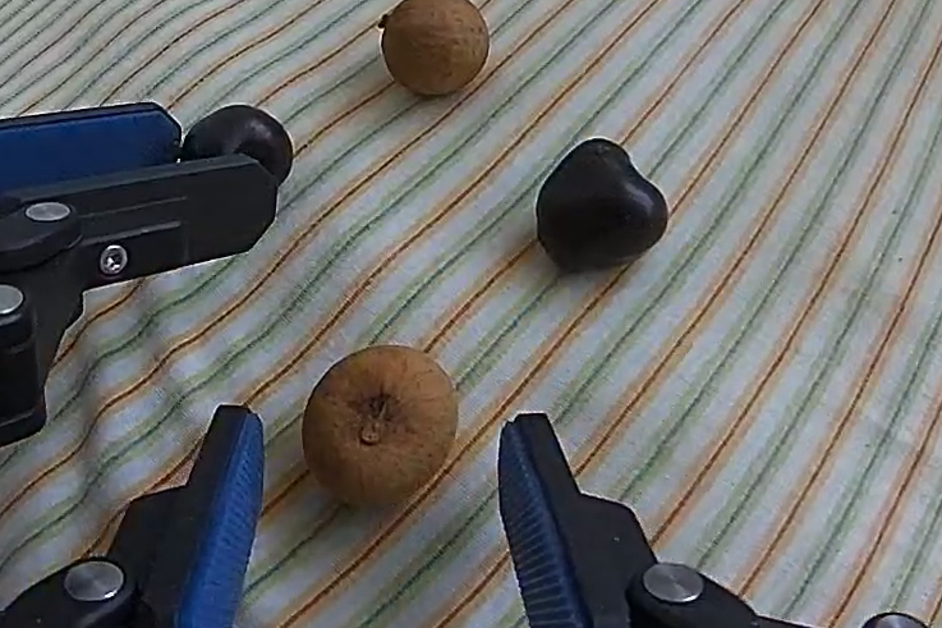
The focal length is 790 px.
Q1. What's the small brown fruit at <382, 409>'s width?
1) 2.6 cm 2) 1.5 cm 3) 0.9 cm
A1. 1

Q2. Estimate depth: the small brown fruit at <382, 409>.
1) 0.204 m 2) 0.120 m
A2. 2

